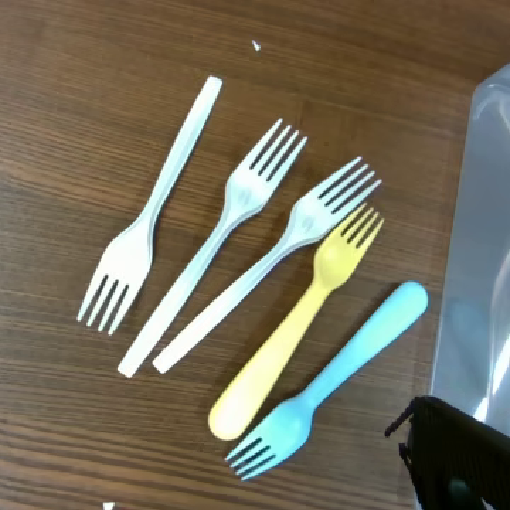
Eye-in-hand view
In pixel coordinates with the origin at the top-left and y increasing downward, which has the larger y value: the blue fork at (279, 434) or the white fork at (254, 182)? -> the blue fork
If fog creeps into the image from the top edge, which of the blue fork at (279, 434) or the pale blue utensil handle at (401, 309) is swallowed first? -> the pale blue utensil handle
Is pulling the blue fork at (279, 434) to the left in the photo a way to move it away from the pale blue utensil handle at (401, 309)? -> yes
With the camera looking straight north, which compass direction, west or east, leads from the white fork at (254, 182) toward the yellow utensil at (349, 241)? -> east
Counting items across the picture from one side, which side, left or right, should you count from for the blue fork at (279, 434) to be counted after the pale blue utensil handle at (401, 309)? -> right
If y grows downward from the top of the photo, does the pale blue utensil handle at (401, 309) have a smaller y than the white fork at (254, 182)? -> no
